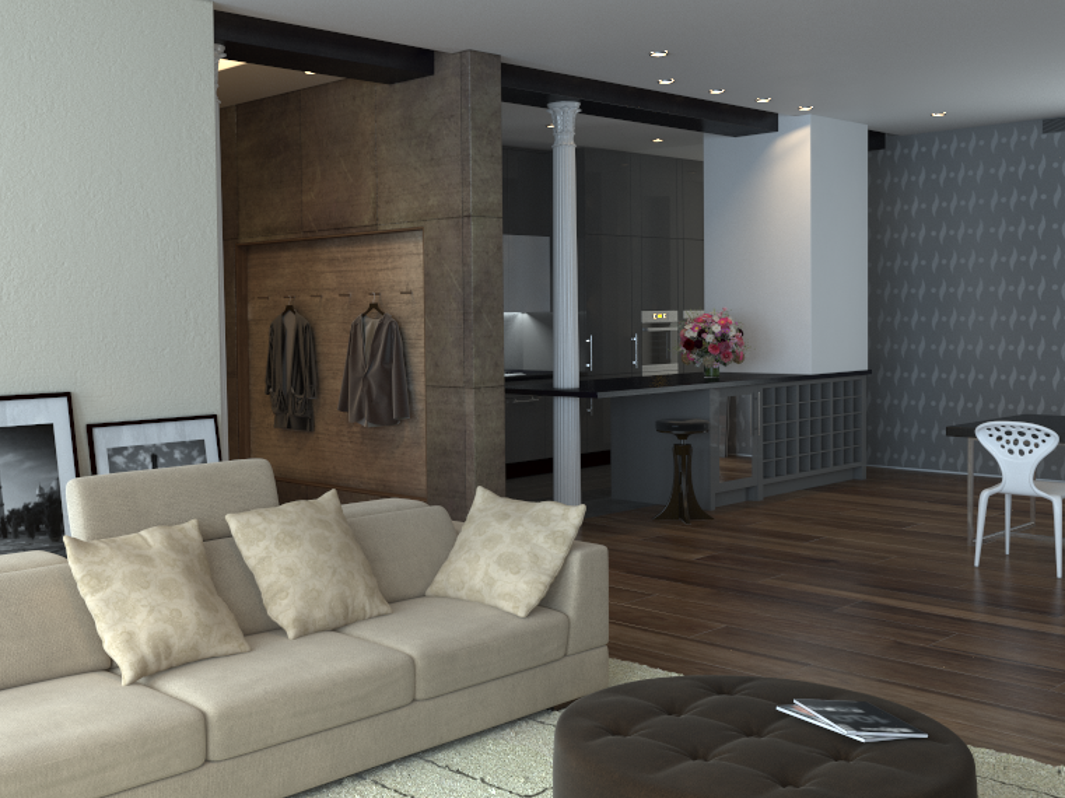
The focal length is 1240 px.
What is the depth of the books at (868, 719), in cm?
327.4
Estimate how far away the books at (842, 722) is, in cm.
327.1
